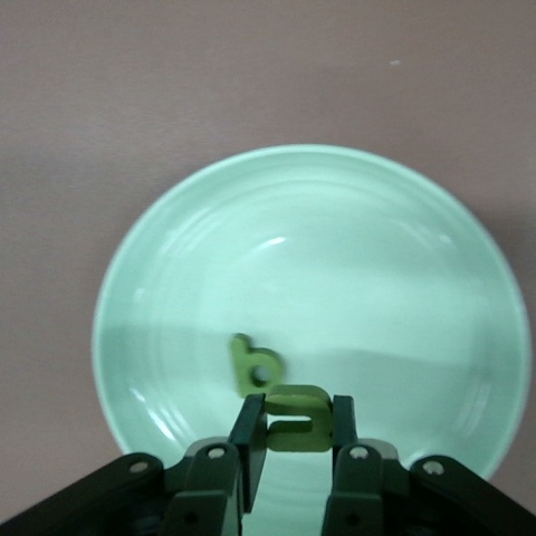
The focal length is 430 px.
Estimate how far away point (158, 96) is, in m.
0.21
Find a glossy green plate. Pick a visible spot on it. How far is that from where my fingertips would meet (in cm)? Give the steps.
Where the fingertips would meet: pixel (298, 436), depth ≈ 16.4 cm
Glossy green plate: pixel (325, 251), depth ≈ 21.1 cm
Ahead = object depth - fingertip depth = 21.1 - 16.4 = 4.7 cm
Right of the fingertips ≈ 1.0 cm
Down from the fingertips ≈ -7.2 cm
Distance = √(ahead² + right² + down²) = √(4.7² + 1.0² + (-7.2)²) = 8.7 cm
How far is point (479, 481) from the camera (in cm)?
10.4
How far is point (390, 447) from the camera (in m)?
0.15
